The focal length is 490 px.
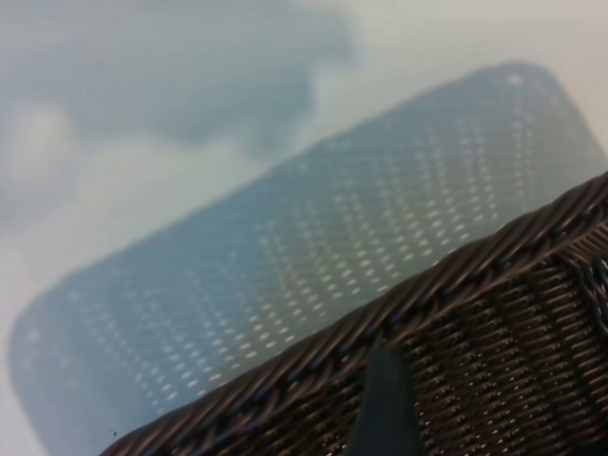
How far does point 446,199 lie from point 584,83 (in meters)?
0.116

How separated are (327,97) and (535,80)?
0.432ft

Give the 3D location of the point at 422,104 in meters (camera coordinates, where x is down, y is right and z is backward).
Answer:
(-0.066, 0.067, -0.293)

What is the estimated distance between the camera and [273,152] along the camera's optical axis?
27.8 cm

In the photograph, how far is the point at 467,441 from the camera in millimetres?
288

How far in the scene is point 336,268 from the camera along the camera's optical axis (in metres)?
0.286

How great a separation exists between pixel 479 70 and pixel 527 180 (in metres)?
0.074

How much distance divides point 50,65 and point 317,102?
0.144 metres

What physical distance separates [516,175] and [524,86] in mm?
55

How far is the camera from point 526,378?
0.953 feet

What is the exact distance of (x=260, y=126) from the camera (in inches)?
10.91

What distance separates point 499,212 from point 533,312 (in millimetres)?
62

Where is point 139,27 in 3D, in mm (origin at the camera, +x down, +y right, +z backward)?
(-102, -93, -268)

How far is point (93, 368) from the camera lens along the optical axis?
27.0 cm

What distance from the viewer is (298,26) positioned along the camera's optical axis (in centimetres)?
28.1

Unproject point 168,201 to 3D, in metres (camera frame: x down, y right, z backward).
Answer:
(-0.007, -0.077, -0.269)

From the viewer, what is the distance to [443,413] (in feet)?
0.935

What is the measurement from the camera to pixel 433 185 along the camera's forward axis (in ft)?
0.970
